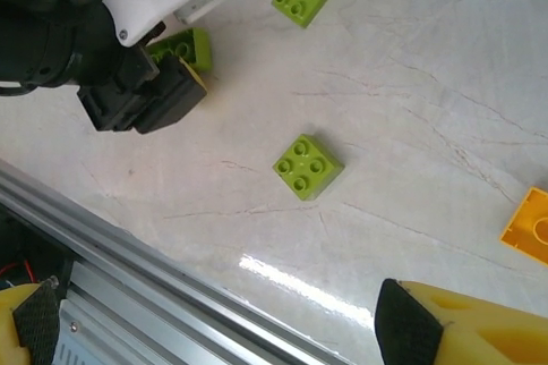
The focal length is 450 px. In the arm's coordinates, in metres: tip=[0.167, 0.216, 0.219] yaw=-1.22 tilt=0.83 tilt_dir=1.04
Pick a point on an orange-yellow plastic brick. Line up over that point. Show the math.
Orange-yellow plastic brick: pixel (542, 227)
Going straight down, the gripper lands at: (417, 237)
Gap right in the picture ≈ 0.060 m
Gap up in the picture ≈ 0.008 m
Picture right, in the arm's axes = (cos(yaw), sin(yaw)) = (cos(-1.22), sin(-1.22)) = (0.344, -0.939)
Picture up, in the arm's axes = (-sin(yaw), cos(yaw)) = (0.939, 0.344)
Move = gap right × picture right + gap up × picture up = 0.060 × (0.344, -0.939) + 0.008 × (0.939, 0.344) = (0.028, -0.054) m
Goal = tip + move = (0.167, 0.216) + (0.028, -0.054) = (0.195, 0.162) m
Distance to move = √(0.028² + (-0.054)²) = 0.061 m
Lined up before the move (within 0.02 m)? 0.061 ≥ 0.02, so no
